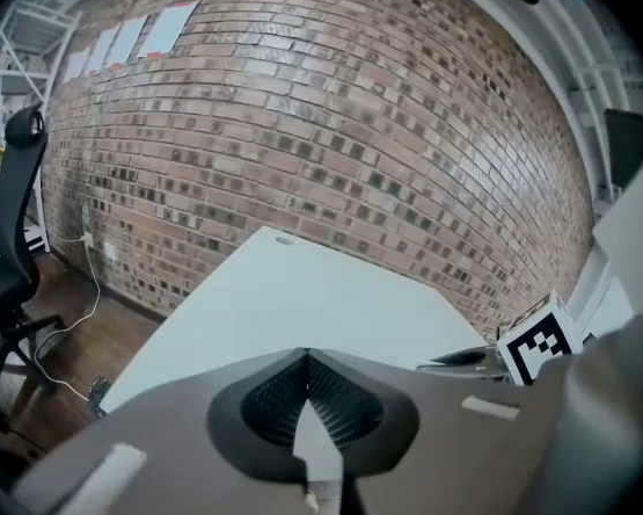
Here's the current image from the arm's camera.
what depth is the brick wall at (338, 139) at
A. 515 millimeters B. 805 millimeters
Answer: A. 515 millimeters
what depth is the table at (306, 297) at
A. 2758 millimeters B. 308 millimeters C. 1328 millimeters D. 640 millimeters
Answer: B. 308 millimeters
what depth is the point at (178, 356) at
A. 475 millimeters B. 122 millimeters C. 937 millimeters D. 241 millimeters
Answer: B. 122 millimeters
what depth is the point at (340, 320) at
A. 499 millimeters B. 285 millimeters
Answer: B. 285 millimeters
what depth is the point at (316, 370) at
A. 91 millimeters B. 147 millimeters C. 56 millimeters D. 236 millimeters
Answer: A. 91 millimeters
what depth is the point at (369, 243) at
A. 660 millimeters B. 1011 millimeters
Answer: A. 660 millimeters
